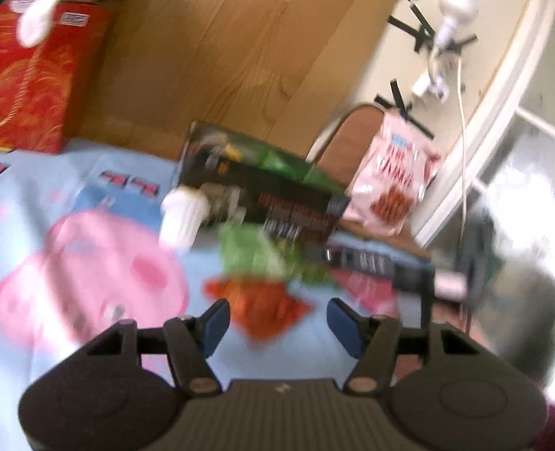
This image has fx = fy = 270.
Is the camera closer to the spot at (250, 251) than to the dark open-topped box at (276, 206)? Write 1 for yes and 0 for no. 1
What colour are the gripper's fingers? Black.
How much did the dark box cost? Can't tell from the photo.
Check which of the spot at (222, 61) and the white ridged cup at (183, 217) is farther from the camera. The spot at (222, 61).
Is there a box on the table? Yes, there is a box on the table.
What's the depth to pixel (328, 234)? 0.340 metres.
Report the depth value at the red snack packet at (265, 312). 0.207 metres.
